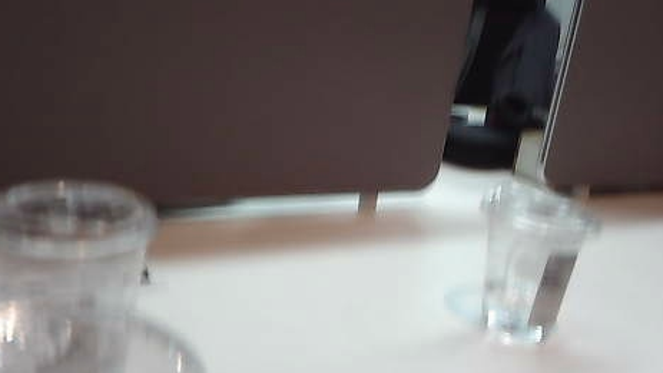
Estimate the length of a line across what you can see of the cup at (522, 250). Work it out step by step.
Actual size ≈ 13.6 cm
Endpoints: (488, 328), (550, 191)
Apparent size = √((550 − 488)² + (328 − 191)²) = 150 px
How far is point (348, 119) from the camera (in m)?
0.790
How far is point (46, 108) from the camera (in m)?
0.628
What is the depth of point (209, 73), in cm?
68.9
